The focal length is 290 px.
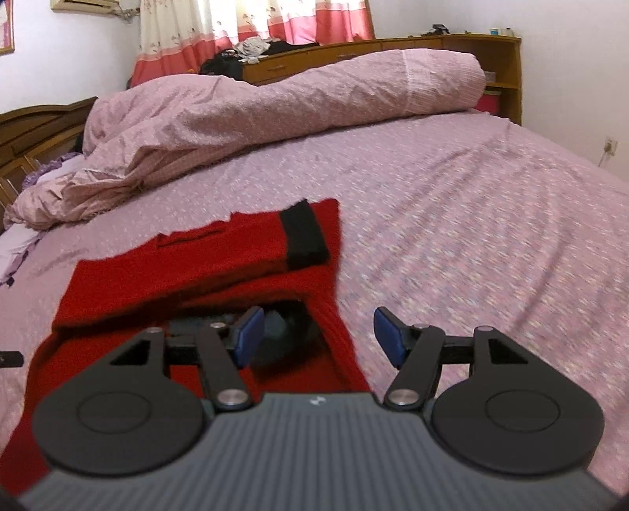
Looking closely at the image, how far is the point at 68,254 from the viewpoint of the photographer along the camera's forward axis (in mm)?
493

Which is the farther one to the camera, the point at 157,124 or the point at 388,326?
the point at 157,124

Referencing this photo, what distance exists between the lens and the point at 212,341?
83mm

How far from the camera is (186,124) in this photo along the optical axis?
65.2cm

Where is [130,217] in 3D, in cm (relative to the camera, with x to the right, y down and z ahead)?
(-43.3, -6.0, 57.1)

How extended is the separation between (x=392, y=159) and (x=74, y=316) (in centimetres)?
55.4

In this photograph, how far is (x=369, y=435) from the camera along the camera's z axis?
0.04m

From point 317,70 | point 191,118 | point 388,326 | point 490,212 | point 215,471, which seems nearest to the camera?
point 215,471

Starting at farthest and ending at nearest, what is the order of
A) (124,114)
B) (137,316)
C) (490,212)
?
(124,114) → (490,212) → (137,316)

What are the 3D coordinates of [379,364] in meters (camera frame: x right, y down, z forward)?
(0.046, 0.091, 0.203)

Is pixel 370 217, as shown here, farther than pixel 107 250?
No

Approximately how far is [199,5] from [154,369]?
301.6 cm

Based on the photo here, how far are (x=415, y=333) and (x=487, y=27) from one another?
8.045ft

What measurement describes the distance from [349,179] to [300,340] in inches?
12.32

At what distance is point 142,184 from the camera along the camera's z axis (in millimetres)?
688

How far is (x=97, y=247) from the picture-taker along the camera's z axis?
0.49 meters

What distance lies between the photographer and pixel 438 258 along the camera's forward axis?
10.80 inches

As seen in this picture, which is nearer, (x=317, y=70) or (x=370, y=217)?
(x=370, y=217)

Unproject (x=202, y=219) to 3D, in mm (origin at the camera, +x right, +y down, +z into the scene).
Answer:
(-197, -41, 468)

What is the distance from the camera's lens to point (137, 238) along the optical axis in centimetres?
47.6

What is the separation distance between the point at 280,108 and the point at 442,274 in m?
0.58

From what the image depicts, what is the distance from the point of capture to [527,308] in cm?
19.7

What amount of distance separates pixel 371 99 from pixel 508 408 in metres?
0.75
